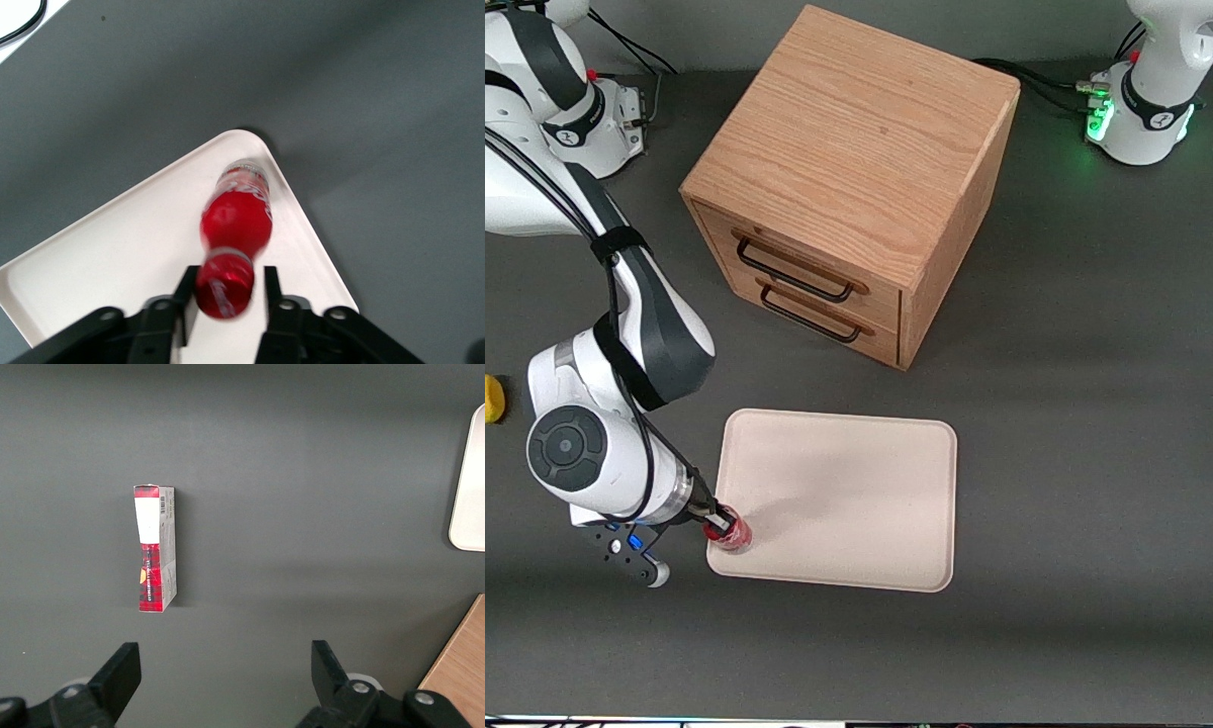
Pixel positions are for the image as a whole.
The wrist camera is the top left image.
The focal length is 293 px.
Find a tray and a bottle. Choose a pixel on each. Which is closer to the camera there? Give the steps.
Tray: at (115, 258), depth: about 32.6 cm
Bottle: at (236, 220), depth: about 17.7 cm
Depths: 17.7 < 32.6
Answer: bottle
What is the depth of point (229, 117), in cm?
28.9
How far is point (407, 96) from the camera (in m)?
0.28
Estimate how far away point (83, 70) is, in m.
0.29
